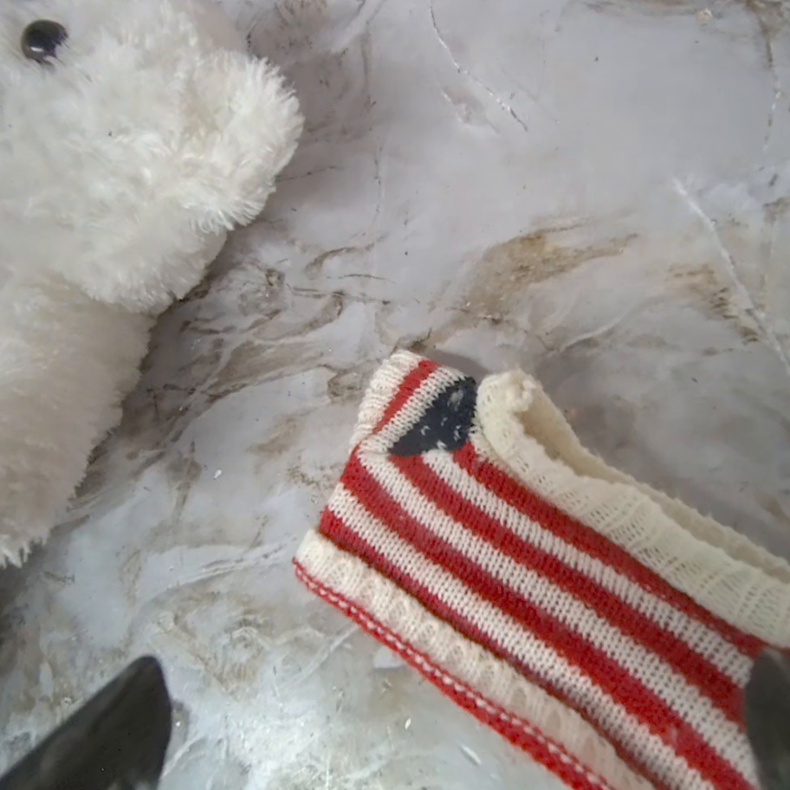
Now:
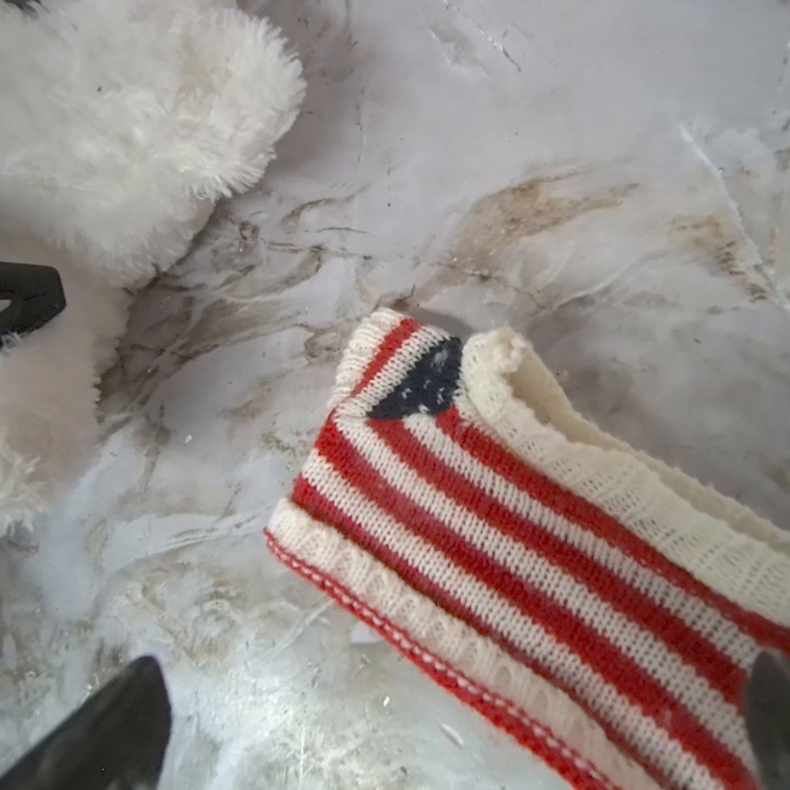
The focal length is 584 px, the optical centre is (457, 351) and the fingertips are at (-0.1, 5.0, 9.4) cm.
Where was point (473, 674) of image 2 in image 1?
[490, 695]
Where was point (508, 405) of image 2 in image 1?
[520, 442]
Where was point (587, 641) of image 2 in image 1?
[597, 663]
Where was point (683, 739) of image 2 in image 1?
[688, 756]
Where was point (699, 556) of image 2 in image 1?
[699, 582]
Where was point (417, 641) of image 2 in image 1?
[437, 665]
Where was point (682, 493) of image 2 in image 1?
[683, 523]
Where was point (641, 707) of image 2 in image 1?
[648, 726]
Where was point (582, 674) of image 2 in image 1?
[592, 695]
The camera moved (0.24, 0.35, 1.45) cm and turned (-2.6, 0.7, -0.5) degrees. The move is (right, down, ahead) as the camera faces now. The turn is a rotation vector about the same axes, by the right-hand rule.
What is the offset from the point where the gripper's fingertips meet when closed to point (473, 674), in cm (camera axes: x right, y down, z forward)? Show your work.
Same point in image 1: (490, 695)
Lens distortion: small, but non-square pixels can throw off triangulation
Estimated depth: about 15.2 cm
Right of the camera: about 0.4 cm
Down from the camera: about 7.9 cm
From the fingertips = (right, down, depth) - fingertips = (0.4, 7.9, 15.2) - (-0.1, 5.0, 9.4) = (0.5, 2.9, 5.8) cm
Between the fingers? no
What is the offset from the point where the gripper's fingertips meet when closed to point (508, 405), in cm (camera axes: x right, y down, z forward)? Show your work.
Same point in image 1: (520, 442)
Lens distortion: small, but non-square pixels can throw off triangulation
Estimated depth: about 15.9 cm
Right of the camera = (x - centre x) * depth / focal length = (508 - 457) * 15.9 / 584 = 1.4 cm
Down from the camera = (y - centre y) * depth / focal length = (405 - 351) * 15.9 / 584 = 1.5 cm
From the fingertips = (right, down, depth) - fingertips = (1.4, 1.5, 15.9) - (-0.1, 5.0, 9.4) = (1.5, -3.5, 6.5) cm
Between the fingers? no
